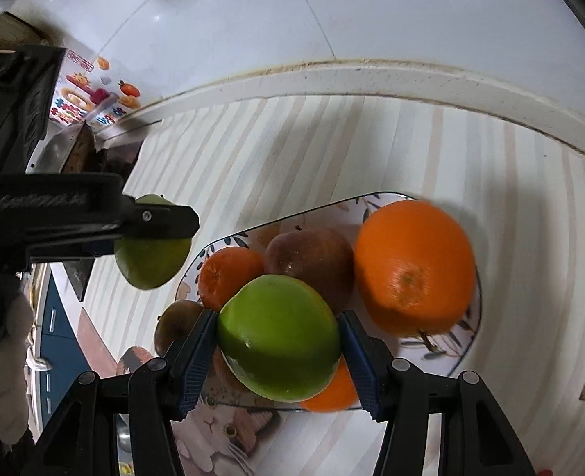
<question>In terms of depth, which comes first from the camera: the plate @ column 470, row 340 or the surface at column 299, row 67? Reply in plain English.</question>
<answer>Depth-wise, of the plate @ column 470, row 340 and the surface at column 299, row 67, the nearer is the plate @ column 470, row 340.</answer>
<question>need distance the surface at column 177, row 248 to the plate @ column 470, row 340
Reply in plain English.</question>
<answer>The segment joining the surface at column 177, row 248 and the plate @ column 470, row 340 has a length of 201 millimeters.</answer>
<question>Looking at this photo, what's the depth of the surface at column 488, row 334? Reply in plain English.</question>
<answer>The estimated depth of the surface at column 488, row 334 from the camera is 144 millimeters.</answer>
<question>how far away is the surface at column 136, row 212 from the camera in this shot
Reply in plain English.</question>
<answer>From the look of it, the surface at column 136, row 212 is 110 millimeters from the camera.</answer>
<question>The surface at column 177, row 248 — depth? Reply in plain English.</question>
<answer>The range from the camera to the surface at column 177, row 248 is 145 millimeters.</answer>
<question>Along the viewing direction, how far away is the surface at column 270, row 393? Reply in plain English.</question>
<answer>The distance from the camera to the surface at column 270, row 393 is 89 millimeters.</answer>
